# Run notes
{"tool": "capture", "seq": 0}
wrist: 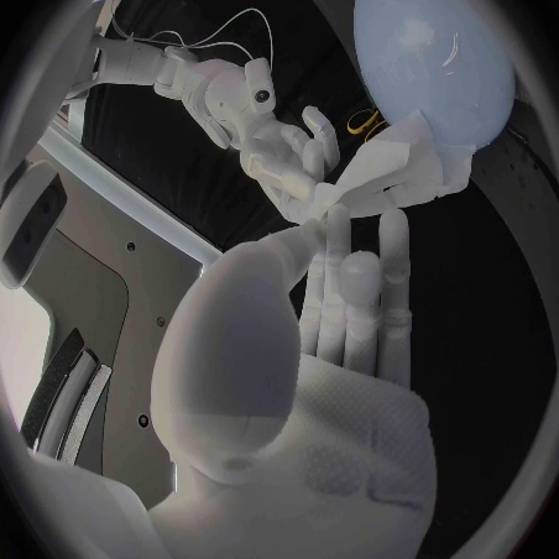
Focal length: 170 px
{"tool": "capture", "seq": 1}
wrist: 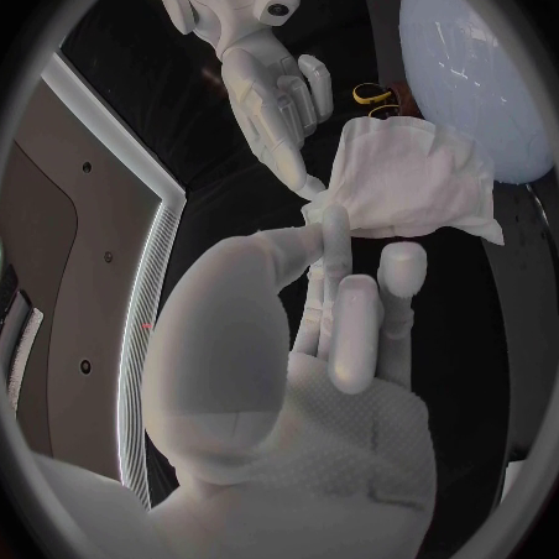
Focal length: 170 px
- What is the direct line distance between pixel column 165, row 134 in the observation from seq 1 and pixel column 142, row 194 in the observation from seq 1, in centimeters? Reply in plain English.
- Roughly 47.4 centimetres.
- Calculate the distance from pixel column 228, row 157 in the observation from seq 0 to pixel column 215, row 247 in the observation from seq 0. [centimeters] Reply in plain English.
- Looks like 102.3 centimetres.
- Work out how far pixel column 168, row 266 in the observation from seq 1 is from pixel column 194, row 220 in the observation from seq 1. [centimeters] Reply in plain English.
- roughly 38.7 centimetres
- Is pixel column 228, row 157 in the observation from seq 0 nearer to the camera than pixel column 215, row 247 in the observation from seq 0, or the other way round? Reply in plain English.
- Pixel column 228, row 157 in the observation from seq 0, I think.
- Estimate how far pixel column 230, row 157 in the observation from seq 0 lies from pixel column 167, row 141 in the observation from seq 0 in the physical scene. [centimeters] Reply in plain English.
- About 50.7 centimetres.
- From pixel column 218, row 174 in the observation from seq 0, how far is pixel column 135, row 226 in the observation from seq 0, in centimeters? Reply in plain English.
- It's about 82.9 centimetres.
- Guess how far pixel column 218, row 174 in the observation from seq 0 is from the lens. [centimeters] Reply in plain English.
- It's roughly 120.7 centimetres from the lens.
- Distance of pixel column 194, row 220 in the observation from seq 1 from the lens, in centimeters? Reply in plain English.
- That's 127.6 centimetres.
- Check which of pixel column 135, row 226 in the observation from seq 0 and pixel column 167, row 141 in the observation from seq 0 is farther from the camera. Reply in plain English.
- That would be pixel column 135, row 226 in the observation from seq 0.
